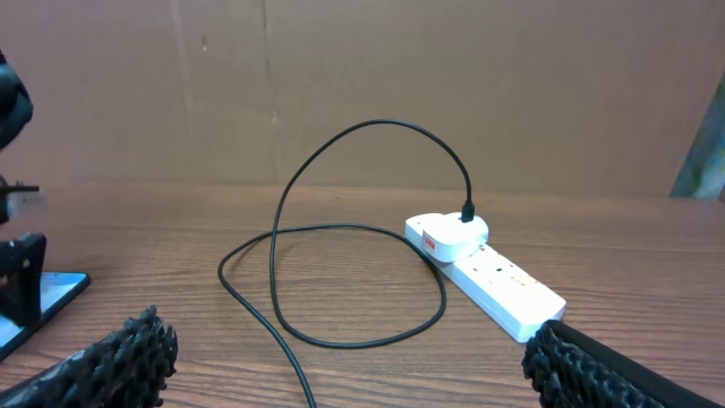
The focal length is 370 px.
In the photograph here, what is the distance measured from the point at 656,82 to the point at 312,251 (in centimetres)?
55.2

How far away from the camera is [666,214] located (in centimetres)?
54.9

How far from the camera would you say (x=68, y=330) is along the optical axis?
34.0 centimetres

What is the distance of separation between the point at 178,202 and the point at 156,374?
21.85 inches

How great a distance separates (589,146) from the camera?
581 mm

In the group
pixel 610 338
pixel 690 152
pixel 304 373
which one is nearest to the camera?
pixel 304 373

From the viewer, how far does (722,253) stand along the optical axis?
0.459 m

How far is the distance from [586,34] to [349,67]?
33.9 cm

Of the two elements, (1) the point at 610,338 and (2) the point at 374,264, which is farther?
(2) the point at 374,264

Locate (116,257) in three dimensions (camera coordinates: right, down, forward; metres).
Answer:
(-0.297, 0.068, 0.445)

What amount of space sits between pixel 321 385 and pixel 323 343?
0.136ft

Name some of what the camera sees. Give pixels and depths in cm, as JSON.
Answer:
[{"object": "brown cardboard wall", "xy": [363, 79], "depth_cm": 56.3}]

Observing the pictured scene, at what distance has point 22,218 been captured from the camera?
1.743 ft

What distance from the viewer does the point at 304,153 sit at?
0.621m

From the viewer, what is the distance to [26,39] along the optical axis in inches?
22.57

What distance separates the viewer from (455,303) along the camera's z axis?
37.6 centimetres

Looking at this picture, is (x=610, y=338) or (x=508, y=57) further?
(x=508, y=57)

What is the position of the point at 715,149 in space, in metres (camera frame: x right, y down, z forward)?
(0.553, -0.083, 0.566)
